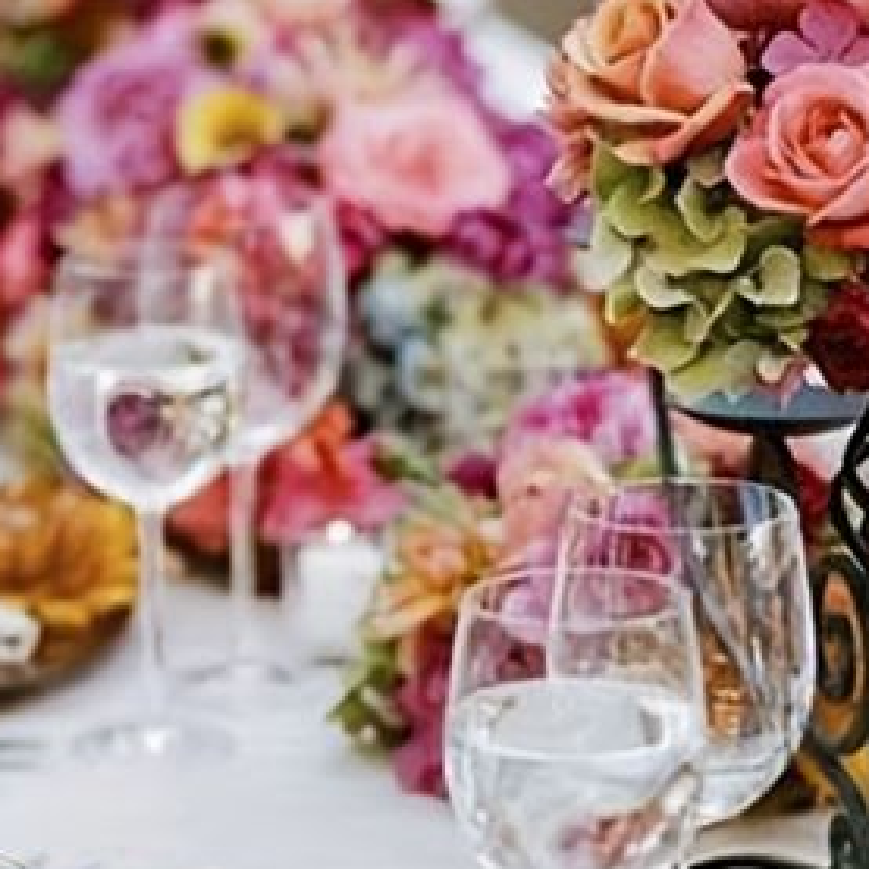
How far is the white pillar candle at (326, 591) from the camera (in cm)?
246.9
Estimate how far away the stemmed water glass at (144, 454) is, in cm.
231.5
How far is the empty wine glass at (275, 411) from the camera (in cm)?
238.3
